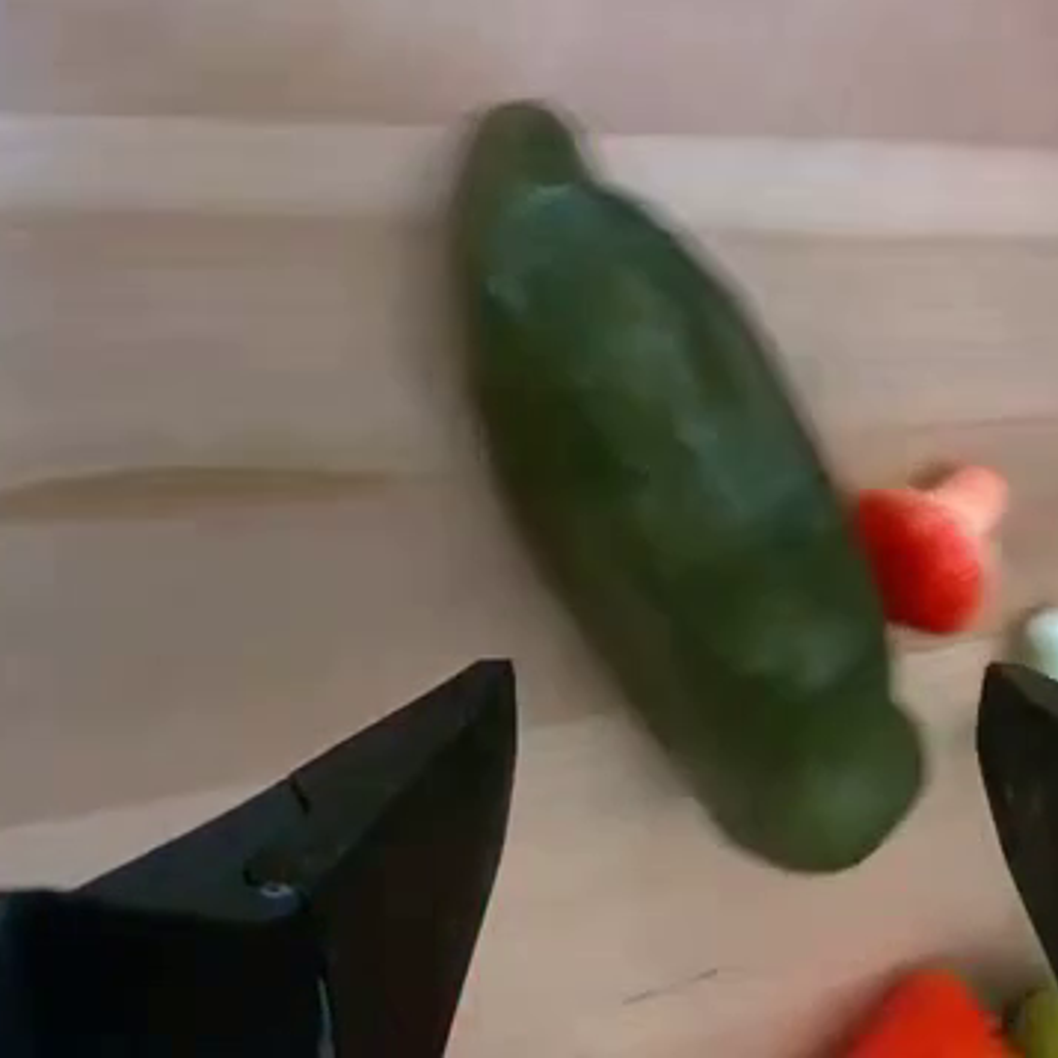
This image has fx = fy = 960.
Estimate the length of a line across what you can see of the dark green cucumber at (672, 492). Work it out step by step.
Actual size ≈ 11.7 cm
Opposite edges: (475, 124), (868, 855)
Size in the image = √((868 - 475)² + (855 - 124)²) = 830 px
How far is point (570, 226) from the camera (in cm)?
11.3
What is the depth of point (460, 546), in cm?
13.7
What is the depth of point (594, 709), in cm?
15.9
